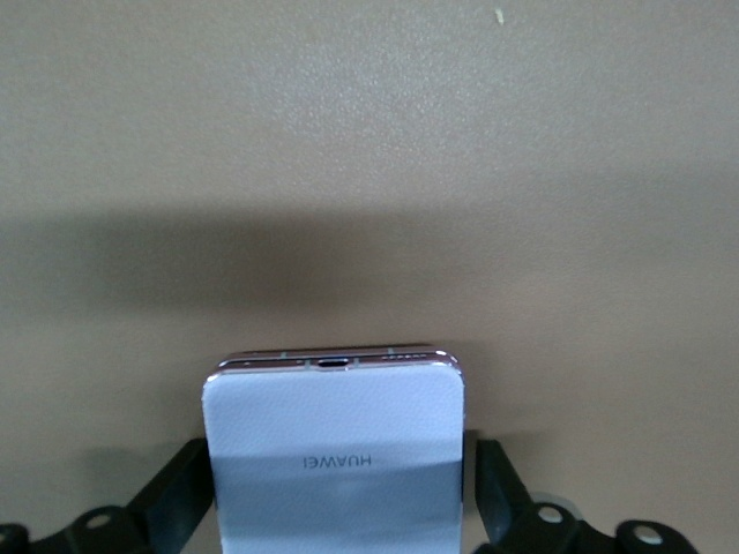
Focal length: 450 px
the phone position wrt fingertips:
Left: 0.000 metres, up: 0.018 metres, back: 0.034 metres
